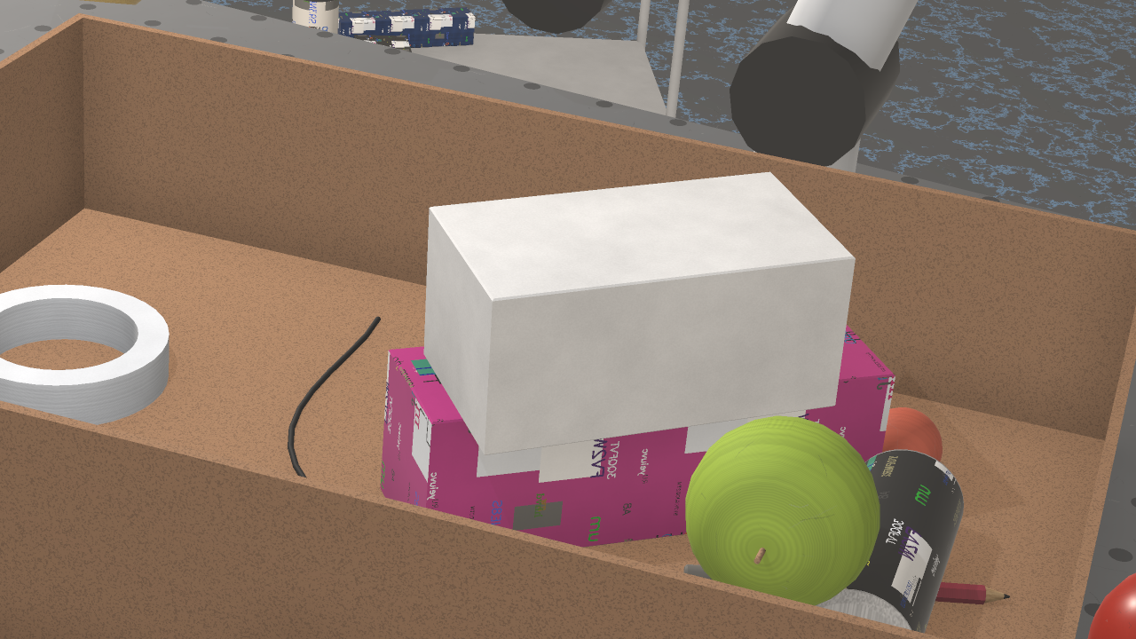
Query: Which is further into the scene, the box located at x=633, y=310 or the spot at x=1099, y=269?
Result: spot at x=1099, y=269
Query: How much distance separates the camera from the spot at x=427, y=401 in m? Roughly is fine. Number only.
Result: 1.01
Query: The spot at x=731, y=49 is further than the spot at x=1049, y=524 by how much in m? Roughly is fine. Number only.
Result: 3.03
